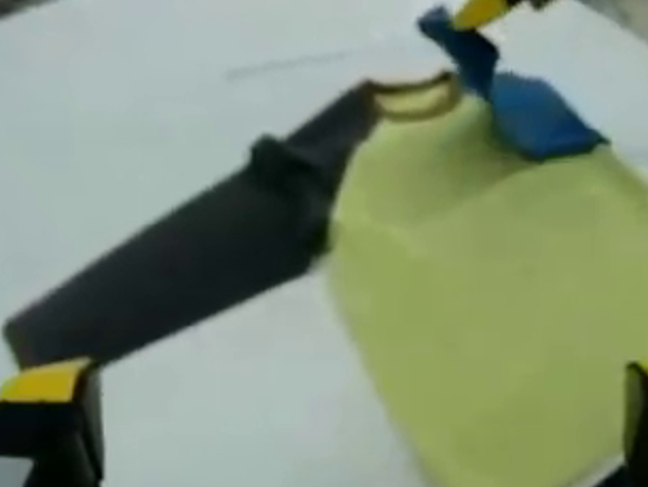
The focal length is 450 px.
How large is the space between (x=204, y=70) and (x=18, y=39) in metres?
0.539

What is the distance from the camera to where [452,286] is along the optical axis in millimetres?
341

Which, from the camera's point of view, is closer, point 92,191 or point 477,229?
point 477,229

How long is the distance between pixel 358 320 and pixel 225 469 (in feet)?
0.469

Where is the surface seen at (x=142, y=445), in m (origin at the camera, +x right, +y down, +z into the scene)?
(-0.124, 0.141, 0.267)

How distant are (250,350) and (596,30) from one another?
80.4 centimetres

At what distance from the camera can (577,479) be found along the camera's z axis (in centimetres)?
23.6

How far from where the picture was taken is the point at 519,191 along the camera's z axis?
401 millimetres

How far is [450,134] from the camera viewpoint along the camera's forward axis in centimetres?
45.6

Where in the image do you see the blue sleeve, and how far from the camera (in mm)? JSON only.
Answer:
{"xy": [507, 96], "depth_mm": 487}

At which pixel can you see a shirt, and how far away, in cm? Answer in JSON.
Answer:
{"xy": [511, 286], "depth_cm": 33.7}

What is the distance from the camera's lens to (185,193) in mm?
416

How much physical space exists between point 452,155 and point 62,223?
400mm

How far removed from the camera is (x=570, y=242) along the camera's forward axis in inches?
14.18

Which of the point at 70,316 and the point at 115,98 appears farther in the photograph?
the point at 115,98

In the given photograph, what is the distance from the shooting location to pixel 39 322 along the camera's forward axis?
1.061 ft

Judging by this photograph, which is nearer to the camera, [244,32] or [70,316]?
[70,316]

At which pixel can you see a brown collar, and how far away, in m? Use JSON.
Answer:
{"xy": [409, 100], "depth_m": 0.496}

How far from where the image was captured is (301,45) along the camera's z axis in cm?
59.8

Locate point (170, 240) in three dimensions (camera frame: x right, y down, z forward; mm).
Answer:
(-135, 0, 380)
